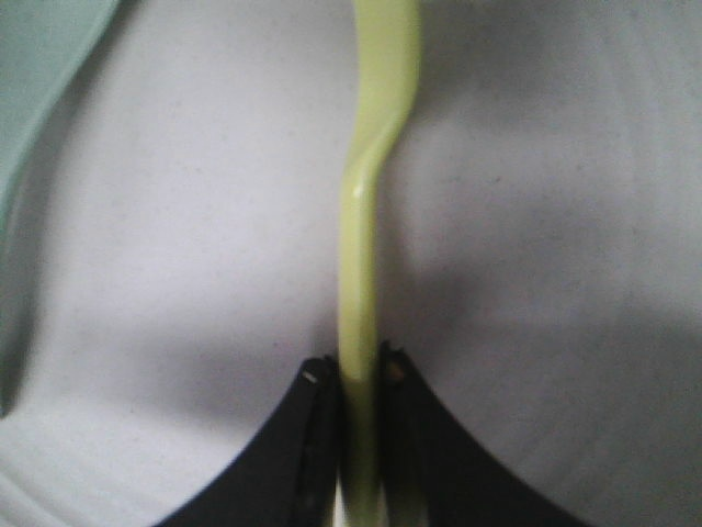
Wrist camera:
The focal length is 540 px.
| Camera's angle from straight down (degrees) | 12 |
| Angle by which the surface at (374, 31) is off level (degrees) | 30 |
